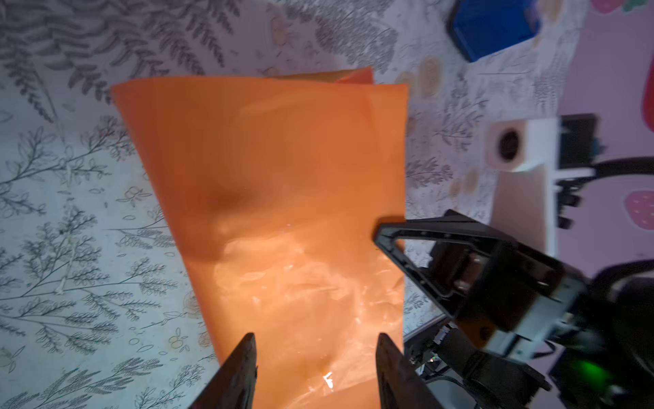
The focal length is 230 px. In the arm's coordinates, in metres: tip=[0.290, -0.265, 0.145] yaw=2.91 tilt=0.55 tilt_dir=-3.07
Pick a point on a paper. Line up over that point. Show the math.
Paper: pixel (283, 178)
Where the gripper would land: (274, 275)
Gap right in the image ≈ 0.009 m
Gap up in the image ≈ 0.054 m
Image right, in the arm's axes = (cos(yaw), sin(yaw)) = (cos(2.91), sin(2.91)) = (-0.973, 0.230)
Image up, in the arm's axes = (-sin(yaw), cos(yaw)) = (-0.230, -0.973)
Move = gap right × image right + gap up × image up = 0.009 × (-0.973, 0.230) + 0.054 × (-0.230, -0.973) = (-0.021, -0.050) m
New position = tip + move = (0.290, -0.265) + (-0.021, -0.050) = (0.269, -0.315) m
Length of the move = √((-0.021)² + (-0.050)²) = 0.054 m
Lined up before the move (within 0.02 m)? 0.054 ≥ 0.02, so no
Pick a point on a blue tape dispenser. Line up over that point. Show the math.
Blue tape dispenser: pixel (496, 24)
Where the gripper would land: (274, 275)
Gap right in the image ≈ 0.242 m
Gap up in the image ≈ 0.170 m
Image right, in the arm's axes = (cos(yaw), sin(yaw)) = (cos(2.91), sin(2.91)) = (-0.973, 0.230)
Image up, in the arm's axes = (-sin(yaw), cos(yaw)) = (-0.230, -0.973)
Move = gap right × image right + gap up × image up = 0.242 × (-0.973, 0.230) + 0.170 × (-0.230, -0.973) = (-0.275, -0.110) m
New position = tip + move = (0.290, -0.265) + (-0.275, -0.110) = (0.015, -0.375) m
Length of the move = √((-0.275)² + (-0.110)²) = 0.296 m
Lined up before the move (within 0.02 m)? 0.296 ≥ 0.02, so no
